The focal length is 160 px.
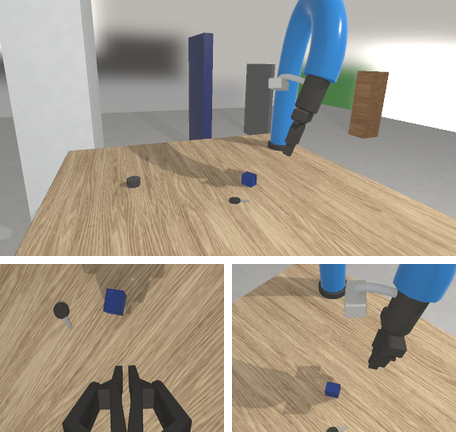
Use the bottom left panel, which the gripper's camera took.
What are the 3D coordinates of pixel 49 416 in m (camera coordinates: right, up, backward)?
(-0.108, -0.119, -0.280)

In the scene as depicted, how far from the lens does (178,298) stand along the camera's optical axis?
0.213 metres

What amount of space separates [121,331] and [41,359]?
0.143m

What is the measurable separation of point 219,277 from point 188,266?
0.043m

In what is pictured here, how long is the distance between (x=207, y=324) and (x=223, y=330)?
0.023 m

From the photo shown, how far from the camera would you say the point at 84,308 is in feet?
0.810

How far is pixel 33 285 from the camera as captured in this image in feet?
0.866

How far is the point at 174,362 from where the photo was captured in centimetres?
22.2

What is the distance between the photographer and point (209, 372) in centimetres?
21.2

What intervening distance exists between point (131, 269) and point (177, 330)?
0.109 m

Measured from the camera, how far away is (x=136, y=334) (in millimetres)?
231

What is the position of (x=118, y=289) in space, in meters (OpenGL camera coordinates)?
(0.010, 0.087, -0.232)

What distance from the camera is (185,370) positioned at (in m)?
0.219

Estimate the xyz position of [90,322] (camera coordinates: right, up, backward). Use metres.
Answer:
(-0.033, 0.040, -0.247)

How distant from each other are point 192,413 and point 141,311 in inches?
6.59

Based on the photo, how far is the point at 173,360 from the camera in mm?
222

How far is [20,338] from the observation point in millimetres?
279
